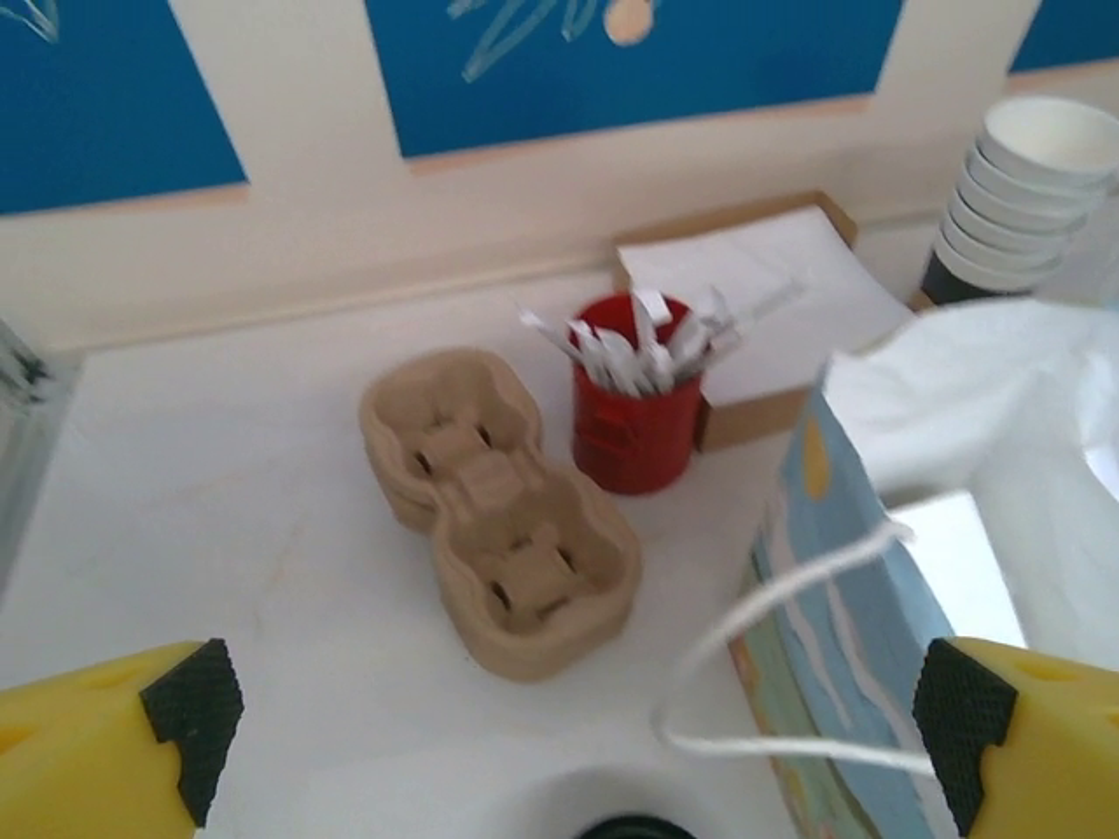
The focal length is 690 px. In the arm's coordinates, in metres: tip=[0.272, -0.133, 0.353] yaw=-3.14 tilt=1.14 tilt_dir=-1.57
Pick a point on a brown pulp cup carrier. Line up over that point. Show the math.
Brown pulp cup carrier: pixel (499, 516)
Where the gripper would land: below the image
Offset right in the image: about -0.045 m
Offset up in the image: about 0.183 m
Image right, in the arm's axes = (cos(yaw), sin(yaw)) = (cos(-3.14), sin(-3.14)) = (-1.000, -0.002)
Image up, in the arm's axes = (-sin(yaw), cos(yaw)) = (0.002, -1.000)
Move = offset right * image right + offset up * image up = -0.045 * (-1.000, -0.002) + 0.183 * (0.002, -1.000) = (0.045, -0.183) m
New position = tip + move = (0.272, -0.133) + (0.045, -0.183) = (0.317, -0.316) m
Distance to move = sqrt(0.045^2 + (-0.183)^2) = 0.188 m
Lined up before moving (within 0.02 m)? 0.188 >= 0.02, so no
